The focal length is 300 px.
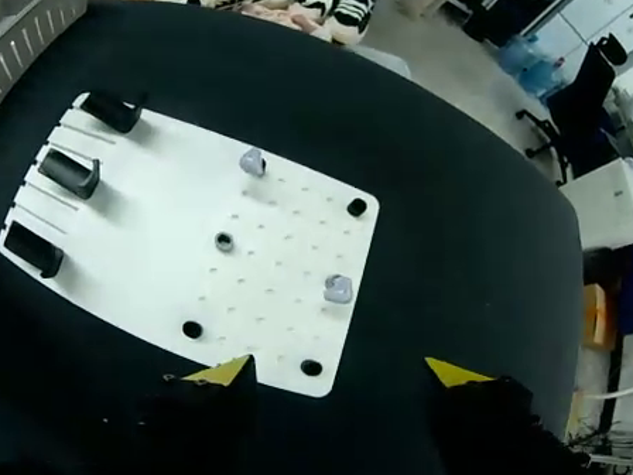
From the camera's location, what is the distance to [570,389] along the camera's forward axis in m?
0.262

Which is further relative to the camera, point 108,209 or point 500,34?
point 500,34

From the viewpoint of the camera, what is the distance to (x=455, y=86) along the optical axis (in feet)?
5.265

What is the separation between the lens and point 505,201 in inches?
11.84

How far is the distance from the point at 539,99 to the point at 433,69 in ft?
4.725

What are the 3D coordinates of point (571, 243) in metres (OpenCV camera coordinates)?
(0.390, 0.005, 0.335)

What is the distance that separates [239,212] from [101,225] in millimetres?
106

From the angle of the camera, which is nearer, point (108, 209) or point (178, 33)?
point (108, 209)

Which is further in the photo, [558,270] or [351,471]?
[558,270]

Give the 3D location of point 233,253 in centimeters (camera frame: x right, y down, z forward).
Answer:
(-5.6, 1.1, 19.5)

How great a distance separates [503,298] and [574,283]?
0.631 feet

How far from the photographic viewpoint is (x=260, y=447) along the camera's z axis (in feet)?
0.551

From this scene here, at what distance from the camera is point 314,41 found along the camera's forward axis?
0.290m

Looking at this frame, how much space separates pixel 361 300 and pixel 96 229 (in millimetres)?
204

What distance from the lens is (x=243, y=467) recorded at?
6.28 inches

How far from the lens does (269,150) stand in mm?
233

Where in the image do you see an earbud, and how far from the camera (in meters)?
(335,289), 0.174 meters

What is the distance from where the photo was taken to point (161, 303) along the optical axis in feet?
0.568

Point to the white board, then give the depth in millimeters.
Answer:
(150, 265), 177 millimeters
